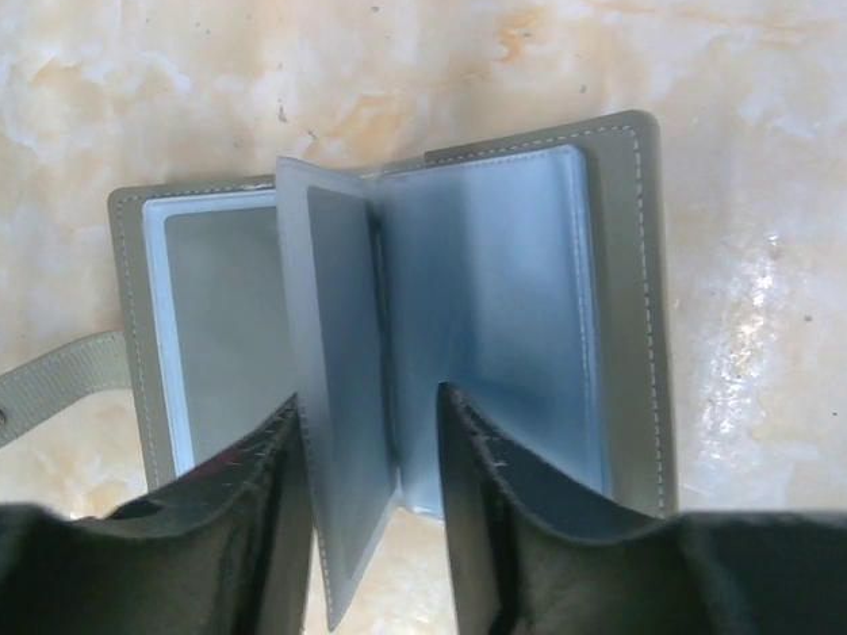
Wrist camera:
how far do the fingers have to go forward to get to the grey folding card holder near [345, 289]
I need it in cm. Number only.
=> 1.6
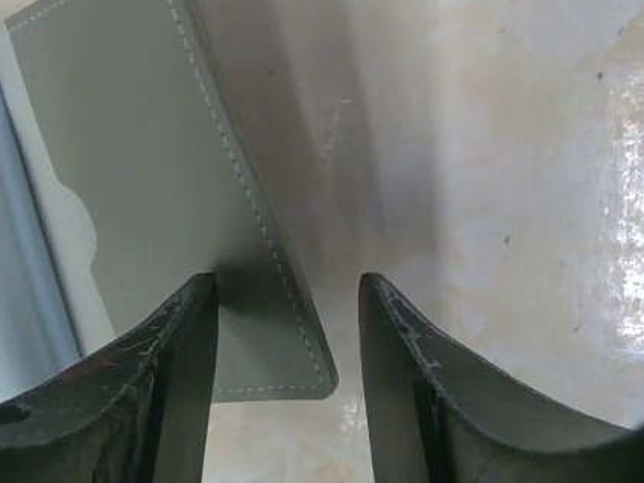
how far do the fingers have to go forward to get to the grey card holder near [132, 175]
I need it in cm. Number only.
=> 2.3
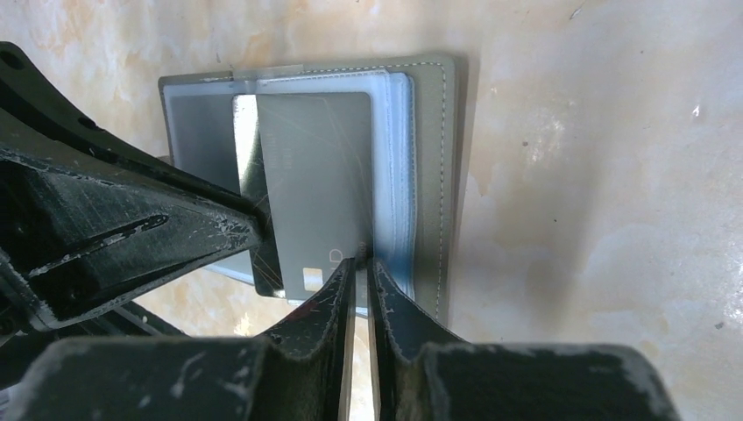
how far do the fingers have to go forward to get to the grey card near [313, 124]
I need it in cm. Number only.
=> 4.1
